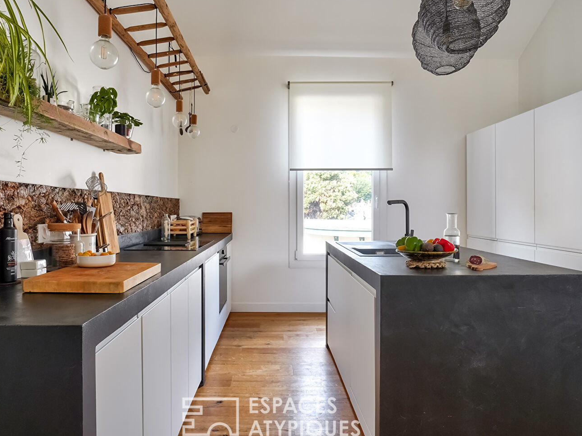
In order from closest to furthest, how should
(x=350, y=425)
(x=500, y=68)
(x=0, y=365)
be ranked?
(x=0, y=365) < (x=350, y=425) < (x=500, y=68)

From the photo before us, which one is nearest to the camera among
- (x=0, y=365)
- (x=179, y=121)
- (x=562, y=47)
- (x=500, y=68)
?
(x=0, y=365)

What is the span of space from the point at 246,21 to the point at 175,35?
1465mm

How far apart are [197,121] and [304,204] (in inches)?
60.3

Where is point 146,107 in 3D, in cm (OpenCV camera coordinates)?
(-132, -101, 329)

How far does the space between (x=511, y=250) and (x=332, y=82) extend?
8.23 feet

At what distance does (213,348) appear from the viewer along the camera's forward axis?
9.93 feet

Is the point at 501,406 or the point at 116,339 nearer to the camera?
the point at 116,339

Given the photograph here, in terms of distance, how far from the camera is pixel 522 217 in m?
3.43

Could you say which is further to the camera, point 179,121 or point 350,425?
point 179,121

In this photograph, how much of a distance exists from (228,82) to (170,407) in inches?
137

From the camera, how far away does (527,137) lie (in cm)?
336

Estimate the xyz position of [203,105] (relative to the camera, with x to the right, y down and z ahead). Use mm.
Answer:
(-1002, -1287, 4164)

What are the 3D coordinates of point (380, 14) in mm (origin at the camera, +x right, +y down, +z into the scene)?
(899, -2058, 3764)

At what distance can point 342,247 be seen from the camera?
9.04 feet

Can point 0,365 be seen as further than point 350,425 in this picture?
No

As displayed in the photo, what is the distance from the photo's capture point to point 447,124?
4321 millimetres

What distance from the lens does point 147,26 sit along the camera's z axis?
7.91 feet

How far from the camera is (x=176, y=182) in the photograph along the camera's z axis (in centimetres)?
415

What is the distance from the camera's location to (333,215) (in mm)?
4349

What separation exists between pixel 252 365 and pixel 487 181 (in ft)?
9.82

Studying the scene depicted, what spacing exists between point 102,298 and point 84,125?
1059mm

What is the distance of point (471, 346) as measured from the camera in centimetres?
161
